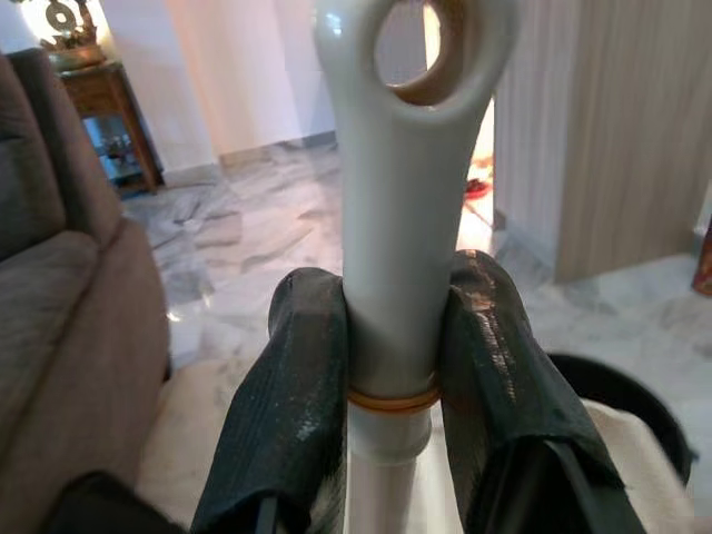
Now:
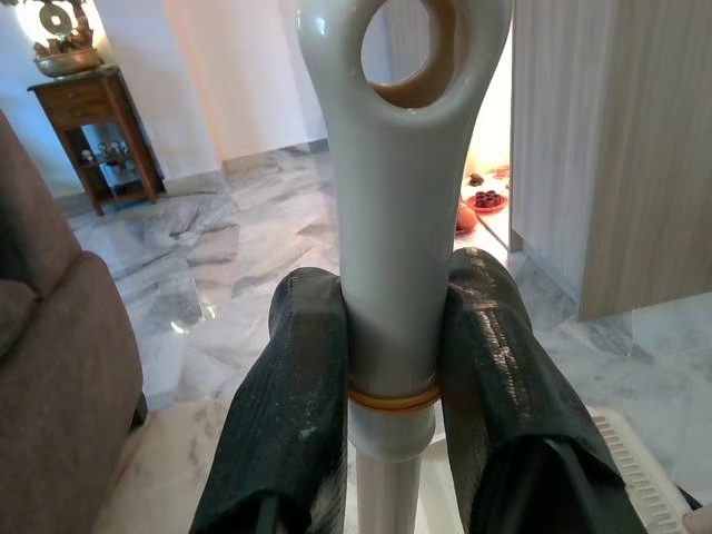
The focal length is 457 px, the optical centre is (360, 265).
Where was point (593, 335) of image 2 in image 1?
[567, 294]
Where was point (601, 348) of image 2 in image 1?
[573, 305]
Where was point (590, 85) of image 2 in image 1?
[561, 77]
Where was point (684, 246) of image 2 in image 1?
[642, 218]
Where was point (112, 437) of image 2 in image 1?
[154, 379]
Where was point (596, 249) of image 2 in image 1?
[568, 219]
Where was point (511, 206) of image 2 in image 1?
[494, 190]
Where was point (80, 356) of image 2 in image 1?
[130, 304]
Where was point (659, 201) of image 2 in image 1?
[620, 178]
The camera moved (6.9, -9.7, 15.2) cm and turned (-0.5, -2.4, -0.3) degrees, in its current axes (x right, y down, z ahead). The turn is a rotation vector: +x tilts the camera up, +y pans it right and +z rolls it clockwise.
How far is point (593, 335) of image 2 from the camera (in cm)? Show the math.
Match in image 1: (567, 294)
Lens distortion: small
With the camera's turn undone = (567, 294) rotated by (0.5, 2.4, 0.3) degrees = (590, 292)
Shift in y = 292 − 335 = -43 px
Pixels from centre = 292 − 265 = 27 px
Depth = (focal length × move down − pixels from centre × move ahead) / shift = (457 × (-9.7) − 27 × 15.2) / (-43) = (-4432.9 − 410.4) / (-43) = -4843.3 / (-43) = 112.6 cm
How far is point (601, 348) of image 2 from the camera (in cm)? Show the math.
Match in image 1: (573, 305)
Lens distortion: small
With the camera's turn undone = (573, 305) rotated by (0.5, 2.4, 0.3) degrees = (596, 303)
Shift in y = 303 − 348 = -45 px
Pixels from centre = 303 − 265 = 38 px
Depth = (focal length × move down − pixels from centre × move ahead) / shift = (457 × (-9.7) − 38 × 15.2) / (-45) = (-4432.9 − 577.6) / (-45) = -5010.5 / (-45) = 111.3 cm
